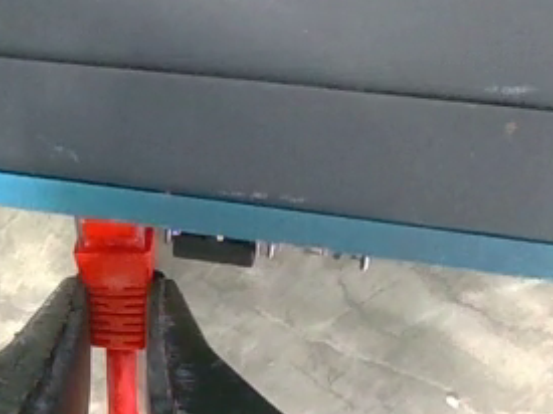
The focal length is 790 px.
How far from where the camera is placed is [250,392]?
0.305 feet

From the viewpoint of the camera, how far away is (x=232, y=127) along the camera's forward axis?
9.7 centimetres

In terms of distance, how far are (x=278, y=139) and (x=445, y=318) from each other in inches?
2.63

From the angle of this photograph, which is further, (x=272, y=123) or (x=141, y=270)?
(x=141, y=270)

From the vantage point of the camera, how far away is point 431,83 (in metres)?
0.094

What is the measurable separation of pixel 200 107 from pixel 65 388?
0.130ft

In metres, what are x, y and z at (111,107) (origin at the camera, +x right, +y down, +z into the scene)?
(-0.021, -0.012, 0.097)

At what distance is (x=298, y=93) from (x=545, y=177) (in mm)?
30

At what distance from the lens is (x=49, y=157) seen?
0.328 feet

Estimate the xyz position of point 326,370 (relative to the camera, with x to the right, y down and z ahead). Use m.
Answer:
(0.009, 0.031, 0.155)

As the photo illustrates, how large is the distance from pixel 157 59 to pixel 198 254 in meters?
0.032

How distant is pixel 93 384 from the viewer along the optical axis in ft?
0.524

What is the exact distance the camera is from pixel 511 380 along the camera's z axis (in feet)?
0.501

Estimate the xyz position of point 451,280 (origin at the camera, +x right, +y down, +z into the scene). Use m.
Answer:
(0.030, 0.013, 0.147)

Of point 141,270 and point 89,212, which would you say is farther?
point 141,270

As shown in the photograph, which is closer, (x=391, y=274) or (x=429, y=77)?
(x=429, y=77)

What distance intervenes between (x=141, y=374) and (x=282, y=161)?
67mm

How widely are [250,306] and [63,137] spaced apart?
0.209 ft

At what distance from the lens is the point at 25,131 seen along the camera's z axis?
9.9cm

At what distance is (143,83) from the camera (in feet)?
0.315

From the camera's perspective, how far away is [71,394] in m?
0.104
